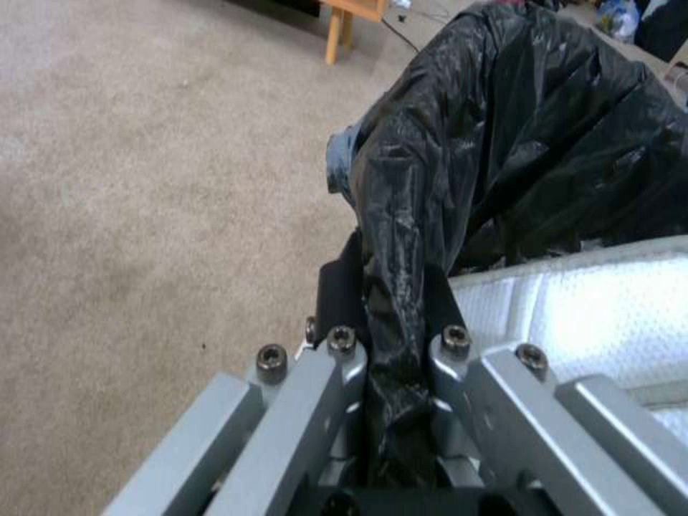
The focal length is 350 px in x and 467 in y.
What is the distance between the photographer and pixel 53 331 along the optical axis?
0.47 meters

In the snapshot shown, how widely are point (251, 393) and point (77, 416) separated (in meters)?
0.46

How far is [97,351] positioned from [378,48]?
1217 millimetres

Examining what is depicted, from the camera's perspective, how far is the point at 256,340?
1.707 feet

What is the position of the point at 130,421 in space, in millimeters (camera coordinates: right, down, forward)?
(-262, 149, 423)

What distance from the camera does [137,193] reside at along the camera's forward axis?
0.64 m

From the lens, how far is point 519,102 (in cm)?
15.5

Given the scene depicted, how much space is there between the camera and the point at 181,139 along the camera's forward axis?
2.503ft

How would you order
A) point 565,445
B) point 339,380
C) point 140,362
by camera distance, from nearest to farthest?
point 565,445
point 339,380
point 140,362

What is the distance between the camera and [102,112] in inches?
29.95

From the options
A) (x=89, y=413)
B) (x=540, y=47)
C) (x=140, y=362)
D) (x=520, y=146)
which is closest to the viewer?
(x=540, y=47)

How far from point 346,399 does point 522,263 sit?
0.17 metres

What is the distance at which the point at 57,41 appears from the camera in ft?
2.91

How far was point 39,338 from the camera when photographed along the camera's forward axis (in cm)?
45.6

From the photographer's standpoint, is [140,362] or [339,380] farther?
[140,362]

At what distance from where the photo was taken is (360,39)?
136.5 centimetres

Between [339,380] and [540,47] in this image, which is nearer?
[339,380]

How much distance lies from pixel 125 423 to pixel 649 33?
131.09 inches

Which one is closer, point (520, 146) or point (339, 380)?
point (339, 380)

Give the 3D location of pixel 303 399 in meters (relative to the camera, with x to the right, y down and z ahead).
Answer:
(-0.009, 0.023, 0.077)

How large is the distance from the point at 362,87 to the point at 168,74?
1.844 ft

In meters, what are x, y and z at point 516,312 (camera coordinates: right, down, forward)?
(0.103, 0.024, 0.208)
